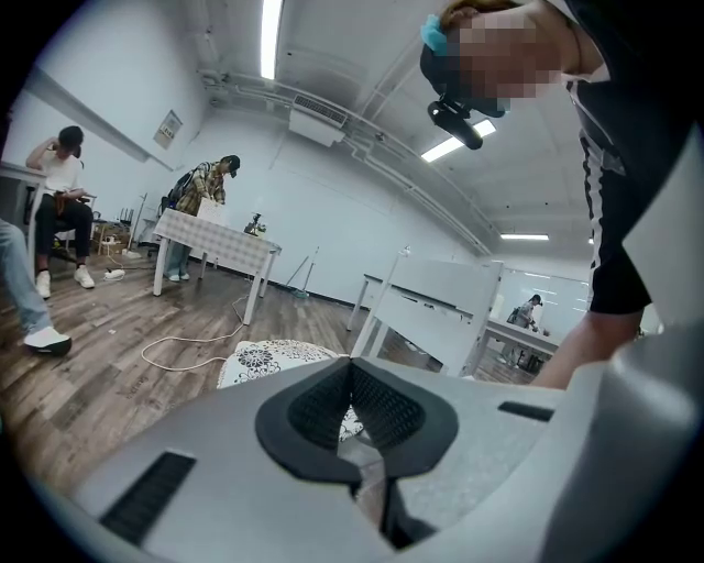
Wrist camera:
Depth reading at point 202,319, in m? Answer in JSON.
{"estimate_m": 1.06}
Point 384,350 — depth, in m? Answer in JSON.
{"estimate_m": 1.85}
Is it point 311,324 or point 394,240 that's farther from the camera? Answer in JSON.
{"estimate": "point 394,240"}
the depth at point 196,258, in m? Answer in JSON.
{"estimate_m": 2.39}
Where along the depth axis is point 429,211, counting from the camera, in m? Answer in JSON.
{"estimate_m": 3.92}
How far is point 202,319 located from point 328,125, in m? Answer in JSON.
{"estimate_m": 3.12}
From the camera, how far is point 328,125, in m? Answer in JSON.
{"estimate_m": 2.14}
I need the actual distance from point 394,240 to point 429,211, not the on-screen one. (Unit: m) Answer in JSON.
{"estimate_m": 1.39}
